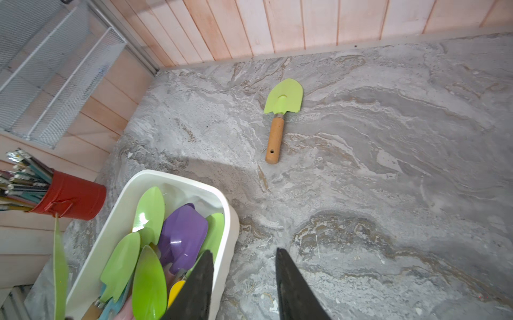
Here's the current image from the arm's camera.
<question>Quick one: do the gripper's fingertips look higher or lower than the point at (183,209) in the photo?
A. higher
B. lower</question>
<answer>B.</answer>
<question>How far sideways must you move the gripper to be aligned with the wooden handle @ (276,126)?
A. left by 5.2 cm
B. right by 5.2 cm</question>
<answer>B.</answer>
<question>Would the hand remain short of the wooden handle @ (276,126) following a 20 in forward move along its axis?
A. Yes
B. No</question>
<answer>B.</answer>
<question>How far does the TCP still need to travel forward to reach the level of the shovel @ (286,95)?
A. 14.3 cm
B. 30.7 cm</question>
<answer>B.</answer>
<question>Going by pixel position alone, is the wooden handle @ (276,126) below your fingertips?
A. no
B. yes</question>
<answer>A.</answer>
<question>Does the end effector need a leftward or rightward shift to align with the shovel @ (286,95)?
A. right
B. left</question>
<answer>A.</answer>
